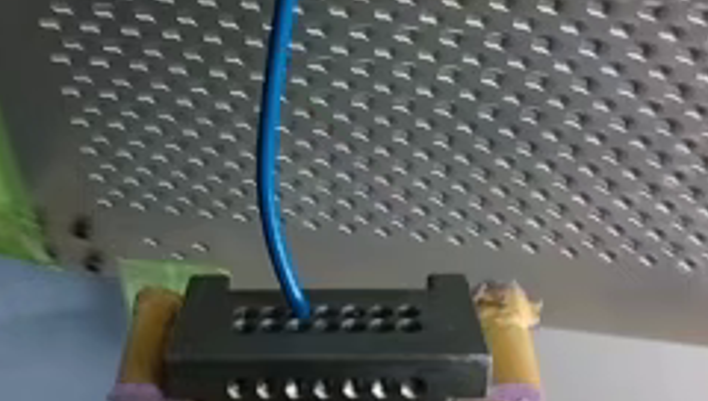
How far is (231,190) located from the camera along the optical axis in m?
0.485

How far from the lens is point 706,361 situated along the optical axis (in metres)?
0.536

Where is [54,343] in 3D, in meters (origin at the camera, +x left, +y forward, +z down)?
(0.215, 0.631, 0.103)

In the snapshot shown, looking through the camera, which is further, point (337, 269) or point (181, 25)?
point (337, 269)

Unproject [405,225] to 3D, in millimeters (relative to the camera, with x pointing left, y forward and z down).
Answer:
(-28, 488, 14)

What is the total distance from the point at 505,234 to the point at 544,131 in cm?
7.4

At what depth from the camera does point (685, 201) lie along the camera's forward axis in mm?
446

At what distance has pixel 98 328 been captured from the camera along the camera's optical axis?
61.8 cm

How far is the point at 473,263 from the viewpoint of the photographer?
501 mm

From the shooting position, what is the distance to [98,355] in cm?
63.6

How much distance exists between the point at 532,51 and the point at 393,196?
0.115 m

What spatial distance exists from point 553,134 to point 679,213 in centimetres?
8.1

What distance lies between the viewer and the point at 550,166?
17.47 inches

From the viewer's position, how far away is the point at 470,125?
17.08 inches

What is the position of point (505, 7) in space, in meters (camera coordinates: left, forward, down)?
(-0.065, 0.383, -0.083)

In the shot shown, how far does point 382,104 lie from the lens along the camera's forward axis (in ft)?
1.404

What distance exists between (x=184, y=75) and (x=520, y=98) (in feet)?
0.531

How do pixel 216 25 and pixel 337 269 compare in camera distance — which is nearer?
pixel 216 25

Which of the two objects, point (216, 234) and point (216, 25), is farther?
point (216, 234)

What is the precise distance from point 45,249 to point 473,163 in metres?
0.268

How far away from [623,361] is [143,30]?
34.5cm
